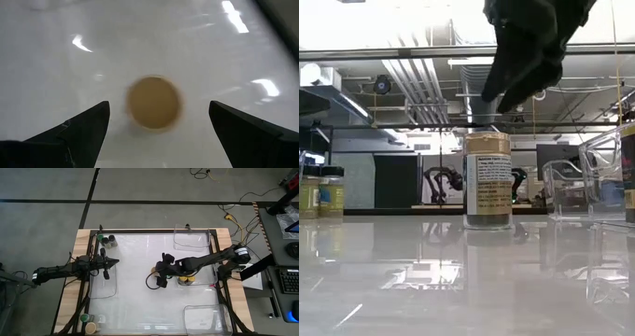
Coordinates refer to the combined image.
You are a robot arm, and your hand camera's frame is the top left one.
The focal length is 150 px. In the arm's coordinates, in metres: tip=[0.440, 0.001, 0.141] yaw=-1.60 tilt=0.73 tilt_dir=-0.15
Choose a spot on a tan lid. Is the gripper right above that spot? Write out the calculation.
Tan lid: pixel (153, 102)
Spot straight below the gripper: (156, 117)
Offset right in the picture ≈ -0.002 m
Offset up in the picture ≈ 0.015 m
Picture right, in the arm's axes = (cos(yaw), sin(yaw)) = (cos(-1.60), sin(-1.60)) = (-0.029, -1.000)
Picture up, in the arm's axes = (-sin(yaw), cos(yaw)) = (1.000, -0.029)
Move = offset right × picture right + offset up × picture up = -0.002 × (-0.029, -1.000) + 0.015 × (1.000, -0.029) = (0.015, 0.002) m
Goal = tip + move = (0.440, 0.001) + (0.015, 0.002) = (0.455, 0.003) m
Length of the move = √(0.015² + 0.002²) = 0.015 m
Lined up (within 0.02 m)? 0.015 < 0.02, so yes
